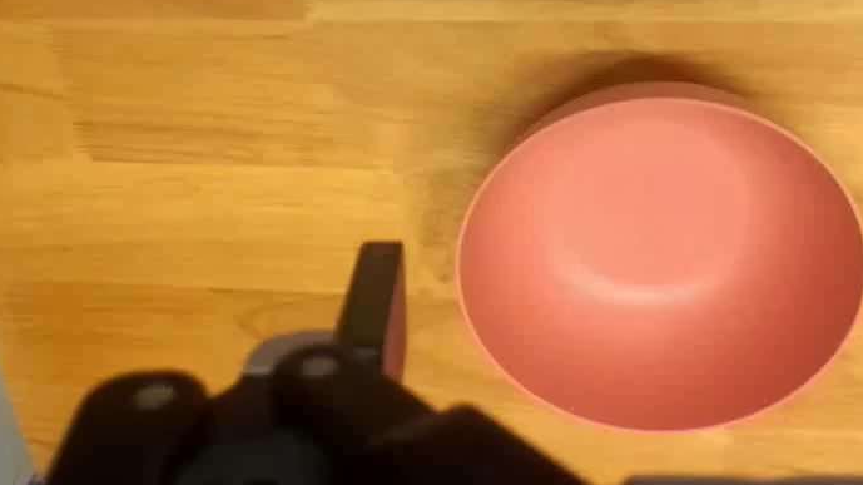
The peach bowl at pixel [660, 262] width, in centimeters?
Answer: About 17.1 cm.
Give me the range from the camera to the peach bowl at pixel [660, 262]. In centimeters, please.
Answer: 45.6 cm from the camera.
